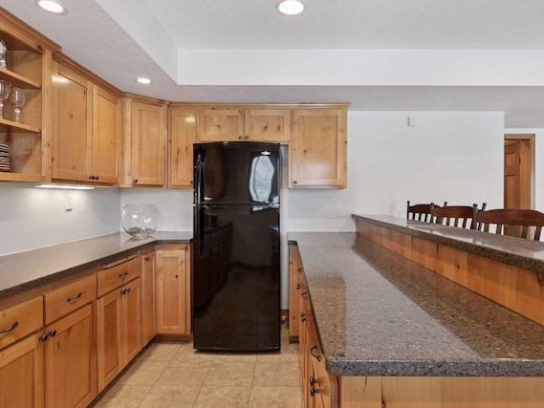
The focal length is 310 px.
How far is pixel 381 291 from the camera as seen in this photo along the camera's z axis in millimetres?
1119

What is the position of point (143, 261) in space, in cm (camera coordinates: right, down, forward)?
(-100, 45, 244)

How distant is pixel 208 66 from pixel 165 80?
35 cm

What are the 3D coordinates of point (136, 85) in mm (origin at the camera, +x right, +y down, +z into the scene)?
(-1074, -938, 2465)

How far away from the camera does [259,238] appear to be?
97.7 inches

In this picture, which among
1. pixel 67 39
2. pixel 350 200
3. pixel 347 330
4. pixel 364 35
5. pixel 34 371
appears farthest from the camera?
pixel 350 200

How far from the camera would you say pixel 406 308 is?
0.96m

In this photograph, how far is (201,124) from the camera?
2.83 metres

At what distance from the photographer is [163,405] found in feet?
6.25

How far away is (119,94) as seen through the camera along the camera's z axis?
8.54 feet

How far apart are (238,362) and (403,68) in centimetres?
264

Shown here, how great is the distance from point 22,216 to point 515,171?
5338mm

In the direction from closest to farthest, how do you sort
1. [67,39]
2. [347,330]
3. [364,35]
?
[347,330], [67,39], [364,35]

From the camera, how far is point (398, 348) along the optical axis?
0.70 m

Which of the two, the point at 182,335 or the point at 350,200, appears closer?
the point at 182,335

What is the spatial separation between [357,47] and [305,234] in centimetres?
166

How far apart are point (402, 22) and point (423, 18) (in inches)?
4.8

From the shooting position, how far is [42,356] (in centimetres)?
141

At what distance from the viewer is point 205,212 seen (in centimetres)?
247

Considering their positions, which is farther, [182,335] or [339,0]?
[182,335]

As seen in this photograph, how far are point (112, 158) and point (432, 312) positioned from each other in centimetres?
250

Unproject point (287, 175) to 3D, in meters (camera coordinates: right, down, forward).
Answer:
(0.15, -0.28, 3.05)

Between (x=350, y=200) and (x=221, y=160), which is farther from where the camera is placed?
(x=350, y=200)
